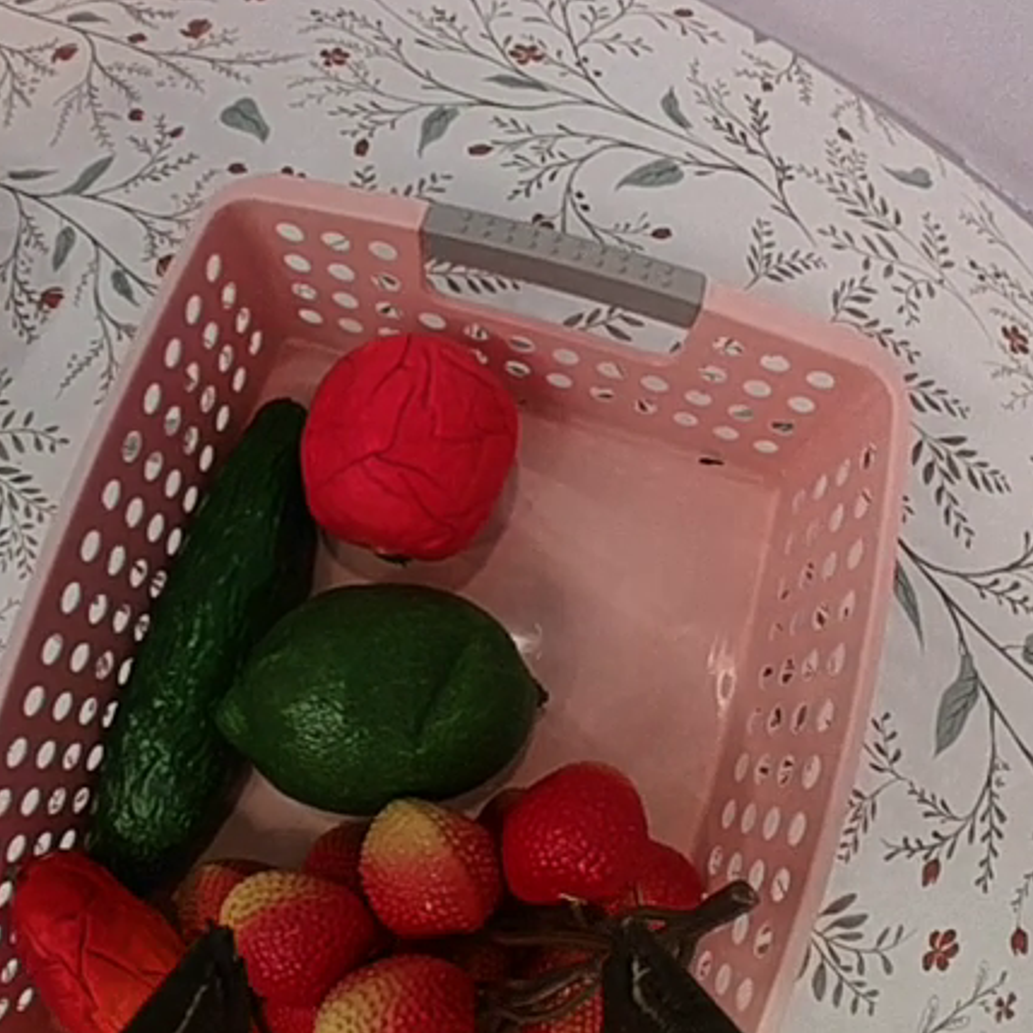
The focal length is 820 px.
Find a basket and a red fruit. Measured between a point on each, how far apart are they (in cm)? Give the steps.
Basket: at (687, 569), depth ≈ 26.8 cm
Red fruit: at (432, 875), depth ≈ 18.6 cm
Offset across the image ≈ 11.3 cm
Depth offset = 26.8 − 18.6 = 8.2 cm
Straight-line distance = √(offset across the image² + depth offset²) = √(11.3² + 8.2²) = 14.0 cm
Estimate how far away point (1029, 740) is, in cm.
24.6
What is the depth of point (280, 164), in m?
0.324
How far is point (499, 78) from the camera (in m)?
0.332
